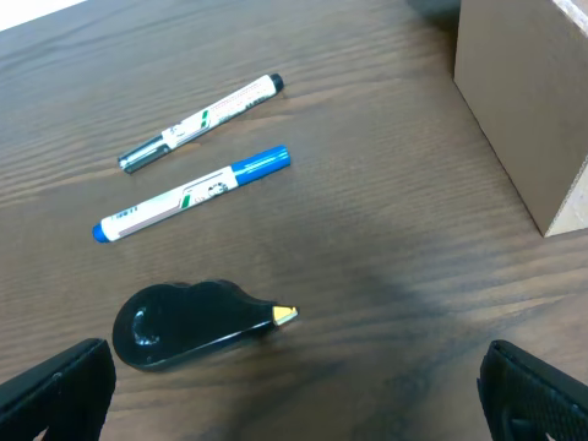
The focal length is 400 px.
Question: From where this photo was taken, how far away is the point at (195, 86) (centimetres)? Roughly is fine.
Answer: 35 centimetres

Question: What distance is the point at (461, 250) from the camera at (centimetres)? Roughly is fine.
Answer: 21 centimetres

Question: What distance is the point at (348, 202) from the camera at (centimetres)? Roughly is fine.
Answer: 24 centimetres

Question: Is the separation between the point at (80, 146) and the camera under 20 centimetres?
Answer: nope

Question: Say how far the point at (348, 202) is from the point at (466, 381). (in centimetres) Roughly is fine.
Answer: 11 centimetres

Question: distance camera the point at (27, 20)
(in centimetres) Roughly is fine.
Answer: 52 centimetres

